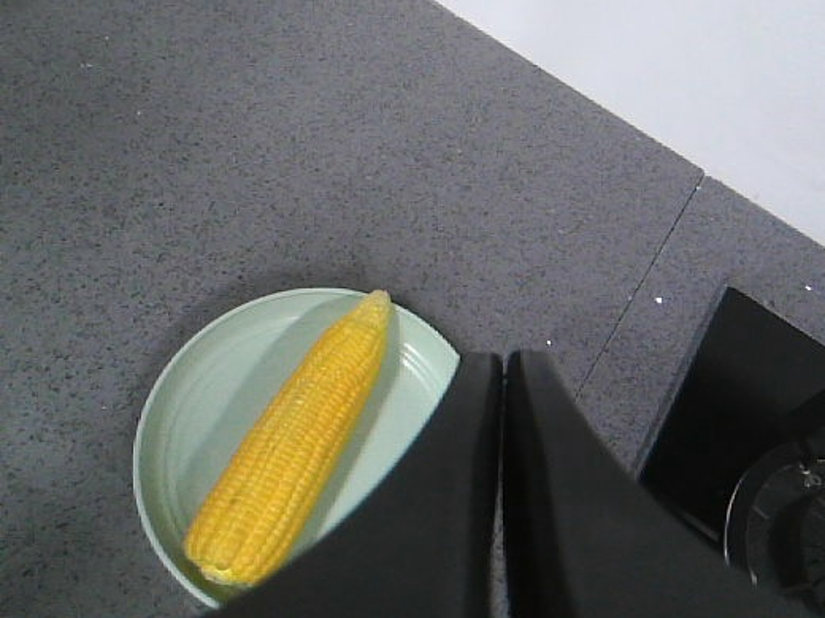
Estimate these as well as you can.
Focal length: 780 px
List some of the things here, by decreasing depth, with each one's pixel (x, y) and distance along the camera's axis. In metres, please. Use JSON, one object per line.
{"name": "light green plate", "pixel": [213, 390], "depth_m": 0.457}
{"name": "yellow corn cob", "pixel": [248, 525], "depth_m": 0.396}

